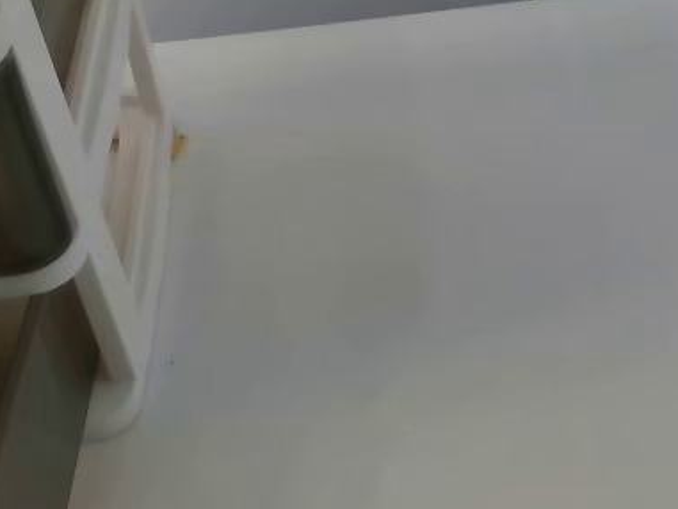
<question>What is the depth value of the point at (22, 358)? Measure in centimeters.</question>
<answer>38.6 centimeters</answer>
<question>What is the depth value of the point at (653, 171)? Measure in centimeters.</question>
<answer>53.4 centimeters</answer>
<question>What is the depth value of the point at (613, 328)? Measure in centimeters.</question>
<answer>47.1 centimeters</answer>
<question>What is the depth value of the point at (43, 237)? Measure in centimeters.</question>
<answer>37.4 centimeters</answer>
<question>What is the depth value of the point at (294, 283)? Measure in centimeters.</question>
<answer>50.1 centimeters</answer>
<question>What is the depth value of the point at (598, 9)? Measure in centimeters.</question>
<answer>62.3 centimeters</answer>
